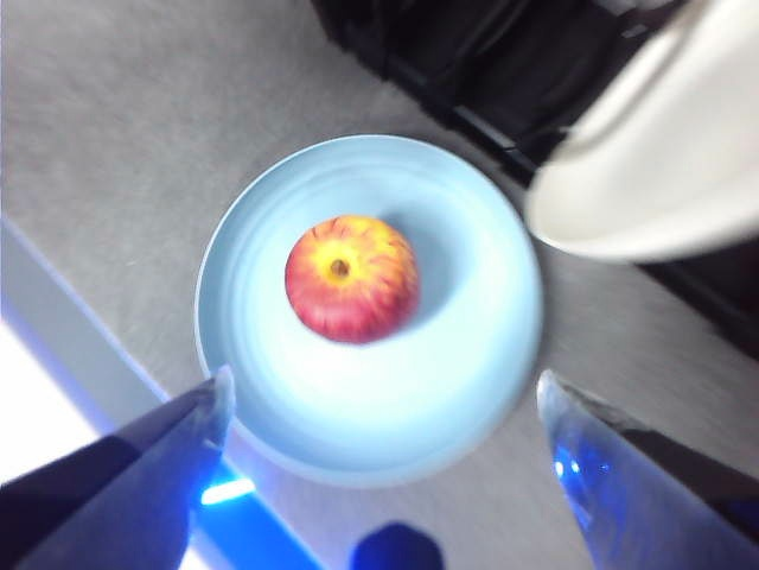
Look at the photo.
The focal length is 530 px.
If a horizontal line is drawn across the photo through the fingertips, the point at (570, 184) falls above it.
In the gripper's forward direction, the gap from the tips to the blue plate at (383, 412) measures 14.7 centimeters.
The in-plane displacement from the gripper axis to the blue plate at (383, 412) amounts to 0.3 centimeters to the left and 11.0 centimeters down.
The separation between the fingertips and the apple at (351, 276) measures 12.7 centimeters.
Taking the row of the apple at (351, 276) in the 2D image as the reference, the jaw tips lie below it.
